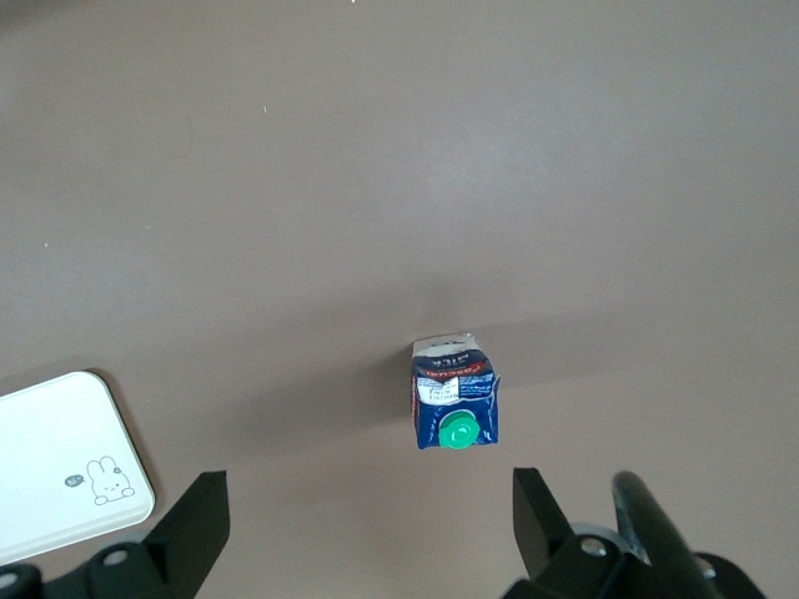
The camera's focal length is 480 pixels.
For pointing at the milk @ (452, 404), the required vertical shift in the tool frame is down.
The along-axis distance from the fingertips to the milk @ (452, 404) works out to 22.8 centimetres.
